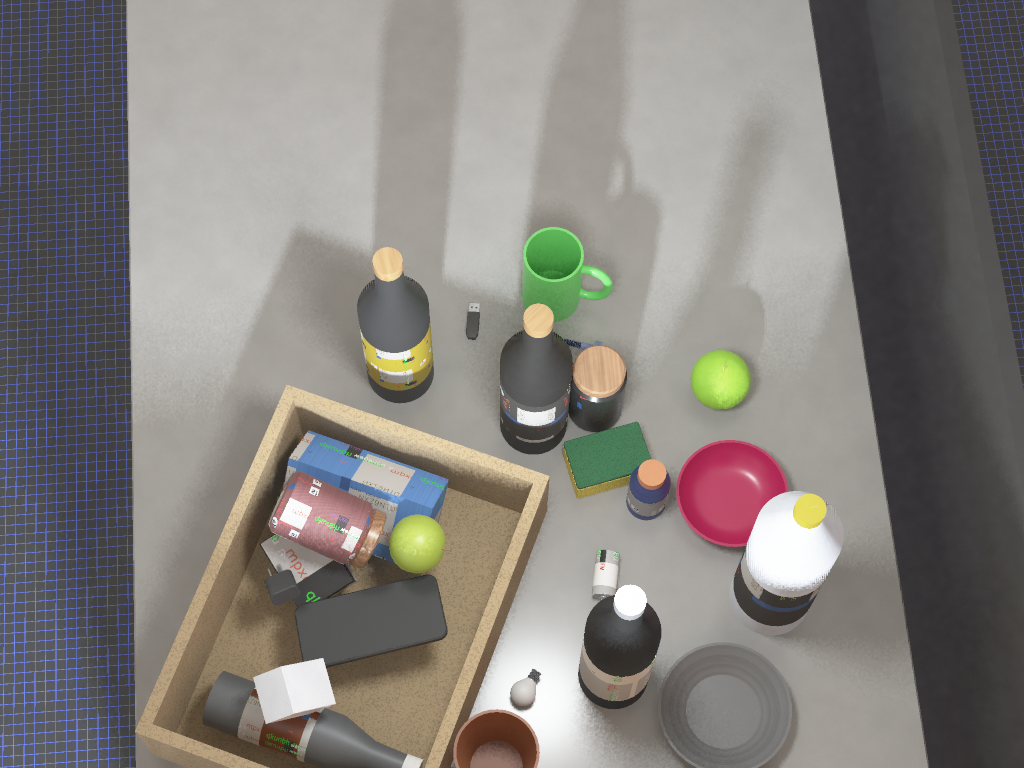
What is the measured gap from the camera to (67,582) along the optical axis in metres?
2.916

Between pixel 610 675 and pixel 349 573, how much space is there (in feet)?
1.015

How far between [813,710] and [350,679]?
0.498 m

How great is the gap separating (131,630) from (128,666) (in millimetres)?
53

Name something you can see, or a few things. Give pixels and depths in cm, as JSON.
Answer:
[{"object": "sponge", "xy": [604, 459], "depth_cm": 222.3}, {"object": "phone", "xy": [371, 621], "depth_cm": 211.4}]

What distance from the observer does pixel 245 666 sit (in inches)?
85.52

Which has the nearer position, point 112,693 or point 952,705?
point 952,705

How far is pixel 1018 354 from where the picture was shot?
305.8cm

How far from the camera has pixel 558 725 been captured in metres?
2.154

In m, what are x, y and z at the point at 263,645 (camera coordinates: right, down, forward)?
(-0.269, 0.283, 2.181)

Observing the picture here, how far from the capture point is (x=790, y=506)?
6.406 ft

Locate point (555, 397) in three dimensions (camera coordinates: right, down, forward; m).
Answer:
(0.046, 0.014, 2.116)

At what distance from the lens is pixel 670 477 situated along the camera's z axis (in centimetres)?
225.8

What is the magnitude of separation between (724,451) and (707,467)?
0.026 m

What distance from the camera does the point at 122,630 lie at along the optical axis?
9.485 ft

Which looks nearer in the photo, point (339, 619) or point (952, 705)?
point (339, 619)

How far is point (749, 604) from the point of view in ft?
6.974

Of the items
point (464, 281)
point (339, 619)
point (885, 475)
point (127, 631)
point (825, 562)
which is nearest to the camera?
point (825, 562)
